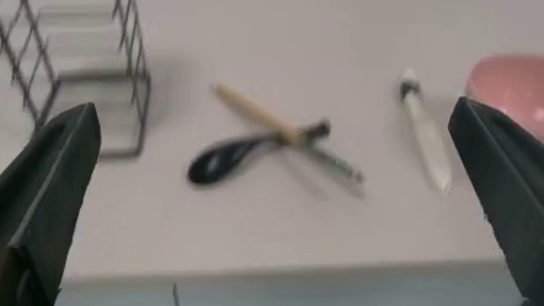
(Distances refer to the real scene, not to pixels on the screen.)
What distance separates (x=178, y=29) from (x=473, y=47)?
0.440 m

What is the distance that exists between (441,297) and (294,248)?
6.90 inches

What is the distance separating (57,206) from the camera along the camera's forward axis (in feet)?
0.315

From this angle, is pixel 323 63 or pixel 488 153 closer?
pixel 488 153

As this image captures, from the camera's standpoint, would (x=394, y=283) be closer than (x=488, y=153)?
No

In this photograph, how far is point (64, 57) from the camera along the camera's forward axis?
621mm

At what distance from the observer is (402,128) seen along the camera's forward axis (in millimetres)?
551

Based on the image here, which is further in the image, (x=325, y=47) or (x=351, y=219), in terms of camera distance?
(x=325, y=47)

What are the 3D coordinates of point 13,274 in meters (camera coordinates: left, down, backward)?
(0.043, 0.020, -0.077)

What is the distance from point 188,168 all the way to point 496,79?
0.355 meters

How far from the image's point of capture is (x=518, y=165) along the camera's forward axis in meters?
0.101

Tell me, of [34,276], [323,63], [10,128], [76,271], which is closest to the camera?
[34,276]

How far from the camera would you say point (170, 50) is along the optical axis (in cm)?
66.2

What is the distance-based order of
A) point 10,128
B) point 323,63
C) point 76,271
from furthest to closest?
point 323,63 → point 10,128 → point 76,271

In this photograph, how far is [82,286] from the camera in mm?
375

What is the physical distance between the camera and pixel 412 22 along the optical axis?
76.1cm

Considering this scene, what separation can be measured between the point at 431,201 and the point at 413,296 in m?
0.094

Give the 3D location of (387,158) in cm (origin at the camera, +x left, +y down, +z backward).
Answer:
(-12.1, 0.5, -50.9)

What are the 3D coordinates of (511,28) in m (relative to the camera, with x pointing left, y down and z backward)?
(-0.377, -0.197, -0.766)

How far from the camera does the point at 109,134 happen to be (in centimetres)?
50.3

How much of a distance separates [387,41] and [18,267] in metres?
0.697

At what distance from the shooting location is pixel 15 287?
78 mm

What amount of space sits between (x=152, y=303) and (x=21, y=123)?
0.847 ft
